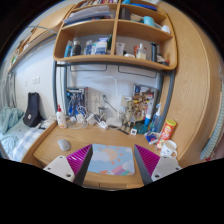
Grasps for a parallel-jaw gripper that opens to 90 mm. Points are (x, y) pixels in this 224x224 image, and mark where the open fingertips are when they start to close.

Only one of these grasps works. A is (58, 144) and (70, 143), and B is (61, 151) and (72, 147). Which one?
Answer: A

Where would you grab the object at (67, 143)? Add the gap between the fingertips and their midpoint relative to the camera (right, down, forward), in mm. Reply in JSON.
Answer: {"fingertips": [[58, 146], [70, 145]], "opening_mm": 90, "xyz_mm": [-305, 218, 466]}

